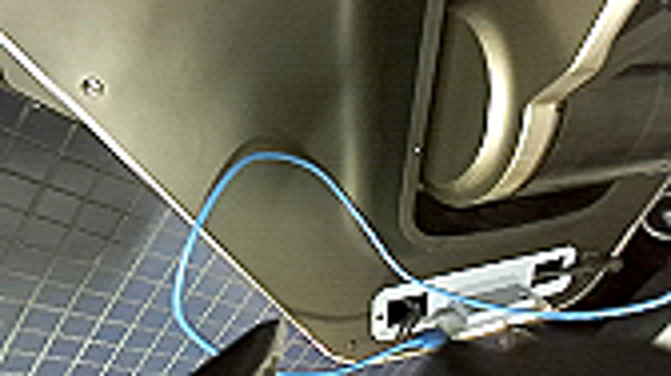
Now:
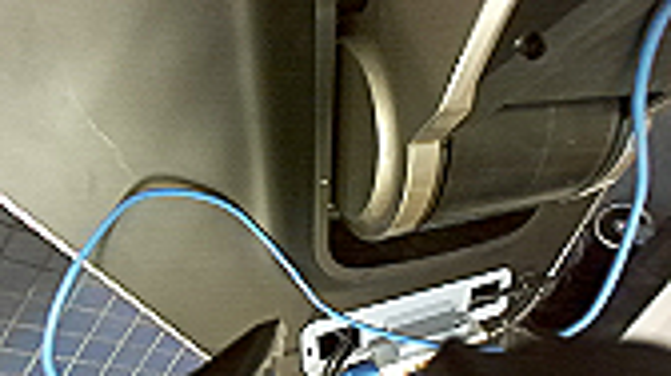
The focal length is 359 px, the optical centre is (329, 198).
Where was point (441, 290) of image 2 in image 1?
[507, 263]
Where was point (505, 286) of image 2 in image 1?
[569, 263]
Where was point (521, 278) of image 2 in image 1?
[585, 256]
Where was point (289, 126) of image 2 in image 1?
[386, 93]
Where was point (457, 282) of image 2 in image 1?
[523, 256]
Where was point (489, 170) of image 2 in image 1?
[598, 134]
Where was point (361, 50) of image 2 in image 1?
[472, 13]
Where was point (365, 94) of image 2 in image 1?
[476, 56]
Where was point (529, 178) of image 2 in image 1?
[633, 145]
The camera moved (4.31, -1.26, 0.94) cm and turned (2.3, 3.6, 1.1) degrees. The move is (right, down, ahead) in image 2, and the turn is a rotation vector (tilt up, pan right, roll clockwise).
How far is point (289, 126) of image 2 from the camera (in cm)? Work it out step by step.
Match in image 1: (386, 93)
Lens distortion: small
Without the rotation = (386, 93) rotated by (-2.3, -3.6, -1.1) degrees = (361, 108)
Parallax in x = 361 - 289 = 72 px
Pixels from centre = 361 - 329 = 32 px
Depth = (focal length * move right - pixels from centre * move ahead) / parallax = (359 * 4.31 - 32 * 0.94) / 72 = (1547.29 - 30.08) / 72 = 1517.21 / 72 = 21.1 cm
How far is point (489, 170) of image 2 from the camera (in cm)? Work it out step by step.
Match in image 1: (598, 134)
Lens distortion: small
Without the rotation = (598, 134) rotated by (-2.3, -3.6, -1.1) degrees = (562, 147)
Parallax in x = 562 - 489 = 73 px
Pixels from centre = 562 - 329 = 233 px
Depth = (focal length * move right - pixels from centre * move ahead) / parallax = (359 * 4.31 - 233 * 0.94) / 73 = (1547.29 - 219.02) / 73 = 1328.27 / 73 = 18.2 cm
